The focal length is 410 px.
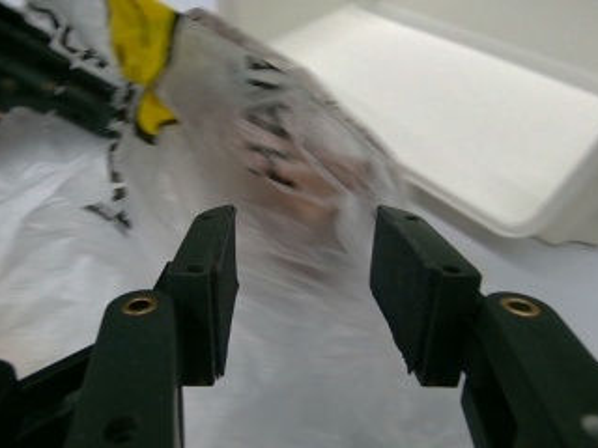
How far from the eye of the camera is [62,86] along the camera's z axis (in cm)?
22.7

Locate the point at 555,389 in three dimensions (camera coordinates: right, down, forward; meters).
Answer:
(0.033, 0.021, 0.054)

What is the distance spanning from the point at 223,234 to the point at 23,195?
21.3cm

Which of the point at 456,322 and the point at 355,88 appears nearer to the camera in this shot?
the point at 456,322

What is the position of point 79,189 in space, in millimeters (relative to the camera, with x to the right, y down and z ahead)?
(-135, -21, 239)

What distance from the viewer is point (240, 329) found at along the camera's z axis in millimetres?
181

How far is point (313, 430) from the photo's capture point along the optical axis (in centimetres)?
15.6

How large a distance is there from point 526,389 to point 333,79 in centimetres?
28.3

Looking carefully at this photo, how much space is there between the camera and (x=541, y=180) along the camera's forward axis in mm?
239

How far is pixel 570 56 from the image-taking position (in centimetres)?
30.6

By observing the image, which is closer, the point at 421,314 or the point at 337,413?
the point at 421,314

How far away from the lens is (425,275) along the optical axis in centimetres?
7.9

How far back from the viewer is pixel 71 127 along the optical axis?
268 millimetres

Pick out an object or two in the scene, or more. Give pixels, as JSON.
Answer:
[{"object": "film", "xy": [286, 140]}]

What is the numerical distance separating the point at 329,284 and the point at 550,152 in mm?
171

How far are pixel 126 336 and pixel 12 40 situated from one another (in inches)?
9.57

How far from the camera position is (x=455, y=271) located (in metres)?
0.08

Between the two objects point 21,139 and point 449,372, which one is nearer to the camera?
point 449,372
